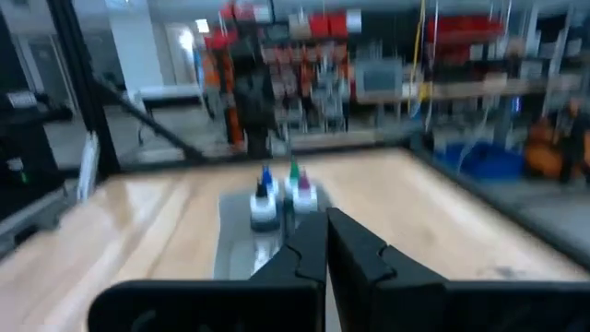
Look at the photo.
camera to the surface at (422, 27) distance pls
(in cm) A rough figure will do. I'd estimate 342cm.
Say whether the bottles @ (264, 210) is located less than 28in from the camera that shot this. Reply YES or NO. YES
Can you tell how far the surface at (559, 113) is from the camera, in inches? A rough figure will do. 91in, roughly.
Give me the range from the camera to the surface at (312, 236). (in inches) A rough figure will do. I'd say 3in.
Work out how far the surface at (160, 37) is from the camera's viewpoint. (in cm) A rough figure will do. Maybe 383cm.
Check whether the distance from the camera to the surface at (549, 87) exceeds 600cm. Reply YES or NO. NO
